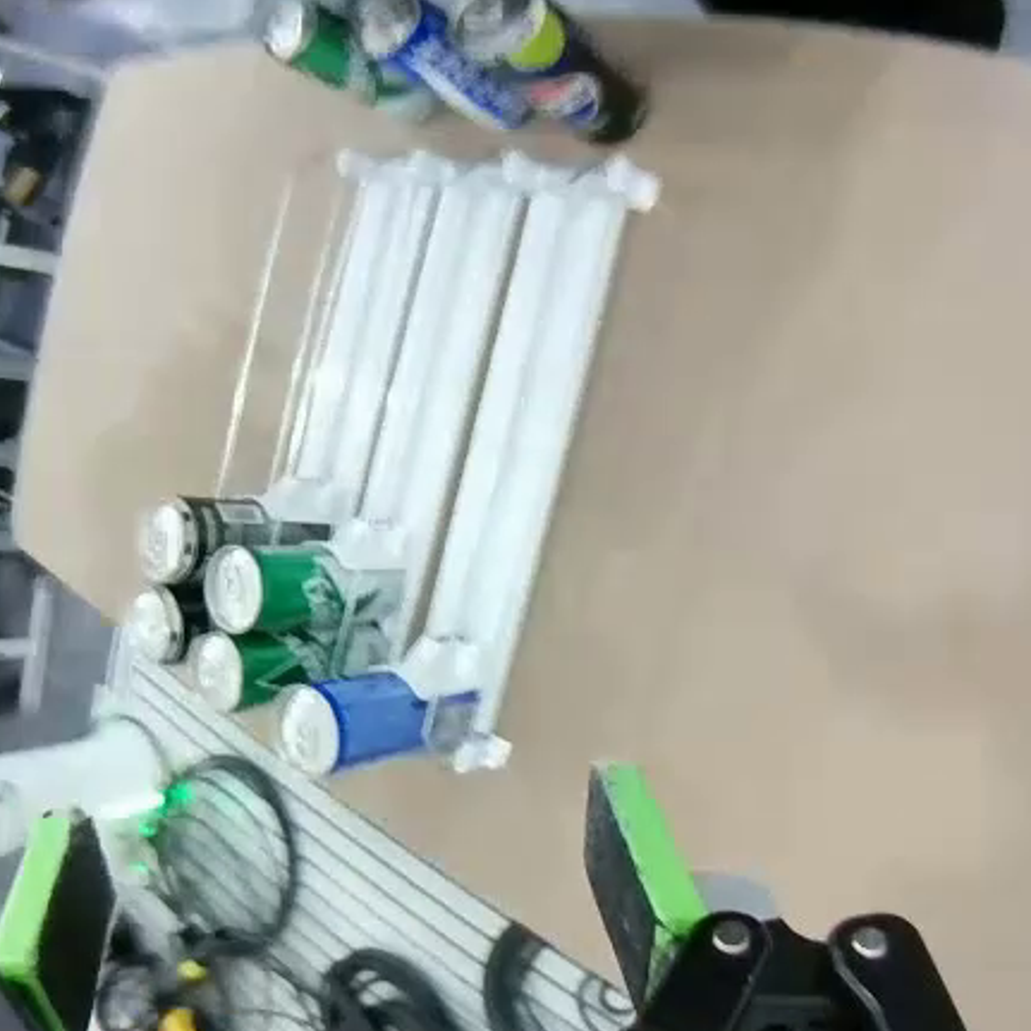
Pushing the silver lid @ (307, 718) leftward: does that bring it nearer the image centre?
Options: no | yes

no

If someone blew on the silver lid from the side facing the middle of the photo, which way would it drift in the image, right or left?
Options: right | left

left

